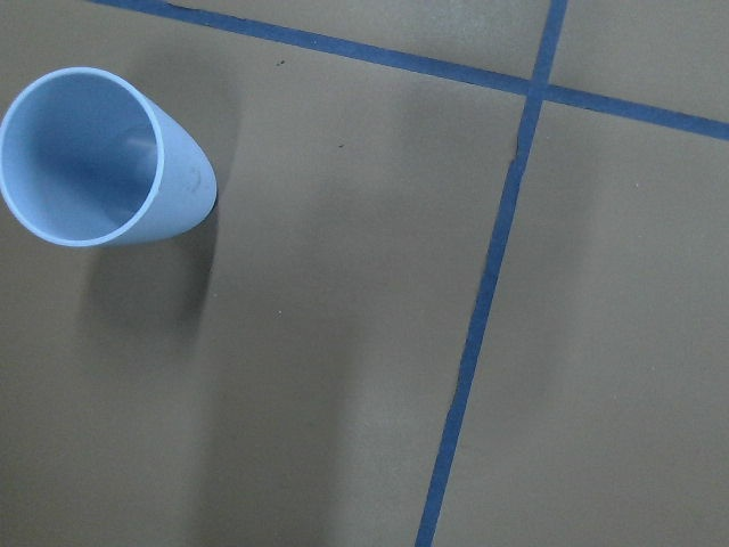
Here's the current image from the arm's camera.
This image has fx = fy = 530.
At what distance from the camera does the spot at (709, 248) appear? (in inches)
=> 12.5 inches
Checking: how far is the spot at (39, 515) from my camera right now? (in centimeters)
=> 34.4 centimeters
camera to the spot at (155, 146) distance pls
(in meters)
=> 0.327 meters
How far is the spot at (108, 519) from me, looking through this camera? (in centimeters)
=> 34.1 centimeters
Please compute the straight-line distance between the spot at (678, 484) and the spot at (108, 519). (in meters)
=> 0.360 meters
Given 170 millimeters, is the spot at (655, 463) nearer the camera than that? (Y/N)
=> N
